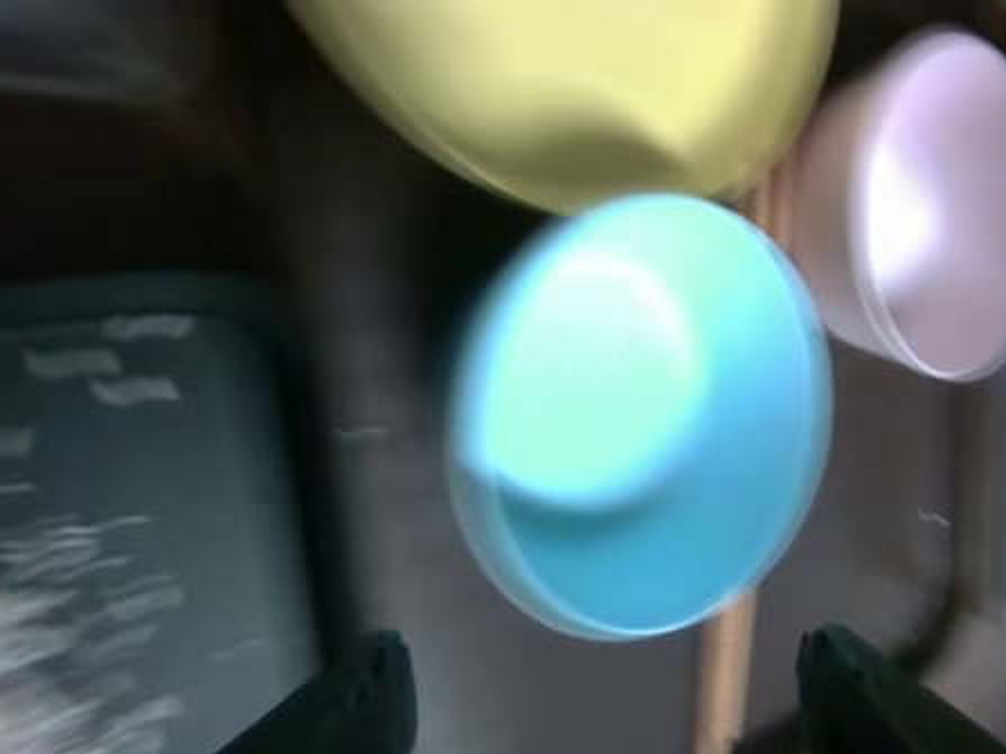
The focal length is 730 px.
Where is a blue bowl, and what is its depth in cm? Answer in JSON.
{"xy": [642, 413], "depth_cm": 24.8}
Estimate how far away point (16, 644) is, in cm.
16.4
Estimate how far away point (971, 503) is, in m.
0.371
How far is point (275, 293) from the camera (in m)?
0.186
